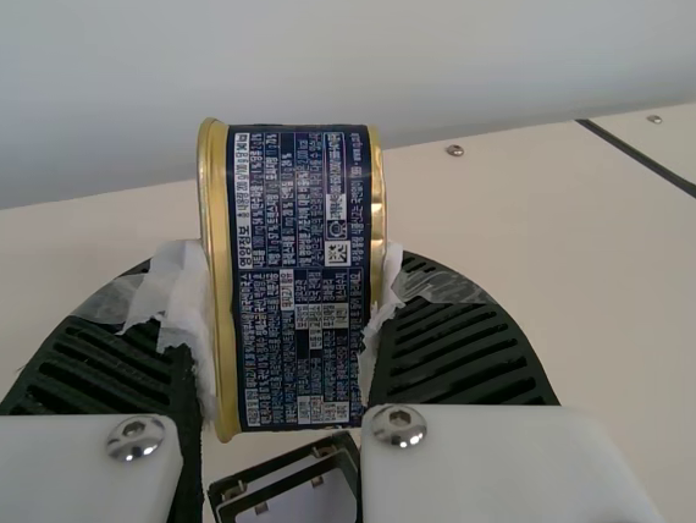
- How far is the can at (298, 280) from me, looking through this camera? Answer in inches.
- About 4.7 inches
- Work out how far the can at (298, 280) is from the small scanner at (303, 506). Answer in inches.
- About 4.6 inches
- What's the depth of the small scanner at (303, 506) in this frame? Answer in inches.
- About 7.5 inches
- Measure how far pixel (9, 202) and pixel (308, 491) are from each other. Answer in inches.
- About 11.2 inches
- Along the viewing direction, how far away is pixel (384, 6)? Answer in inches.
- About 14.1 inches
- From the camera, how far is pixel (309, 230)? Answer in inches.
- About 4.6 inches
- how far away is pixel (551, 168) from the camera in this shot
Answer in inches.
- About 15.5 inches
